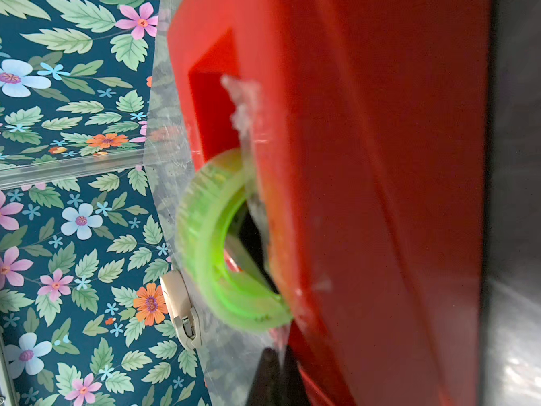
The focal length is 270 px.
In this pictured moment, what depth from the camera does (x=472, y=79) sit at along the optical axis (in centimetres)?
6.7

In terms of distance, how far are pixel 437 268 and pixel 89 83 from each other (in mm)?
555

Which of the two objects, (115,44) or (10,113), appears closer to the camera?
(115,44)

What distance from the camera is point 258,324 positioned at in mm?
67

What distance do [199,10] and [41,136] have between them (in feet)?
2.249

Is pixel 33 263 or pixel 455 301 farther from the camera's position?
pixel 33 263

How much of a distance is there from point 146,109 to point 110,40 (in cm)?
20.2

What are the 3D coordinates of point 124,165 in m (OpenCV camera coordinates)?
(-0.420, -0.101, 0.777)

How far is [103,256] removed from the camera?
74.2 centimetres

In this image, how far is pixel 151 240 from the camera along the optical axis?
803mm

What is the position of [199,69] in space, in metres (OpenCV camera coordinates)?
(-0.019, -0.033, 0.072)

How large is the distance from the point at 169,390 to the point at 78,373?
237mm

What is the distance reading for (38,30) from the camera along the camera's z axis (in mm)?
339

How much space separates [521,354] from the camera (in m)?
0.081

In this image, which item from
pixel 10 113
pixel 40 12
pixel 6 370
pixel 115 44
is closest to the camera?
pixel 40 12

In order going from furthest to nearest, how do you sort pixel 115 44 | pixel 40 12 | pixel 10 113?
pixel 10 113
pixel 115 44
pixel 40 12

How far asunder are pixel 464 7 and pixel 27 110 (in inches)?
24.91

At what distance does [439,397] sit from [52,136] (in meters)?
0.735

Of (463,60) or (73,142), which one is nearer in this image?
(463,60)

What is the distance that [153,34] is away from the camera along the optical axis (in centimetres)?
39.4

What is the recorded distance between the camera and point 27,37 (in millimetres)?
343

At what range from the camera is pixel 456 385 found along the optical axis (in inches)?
3.29

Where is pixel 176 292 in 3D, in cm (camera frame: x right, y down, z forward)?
(-21.1, 18.8, 60.3)
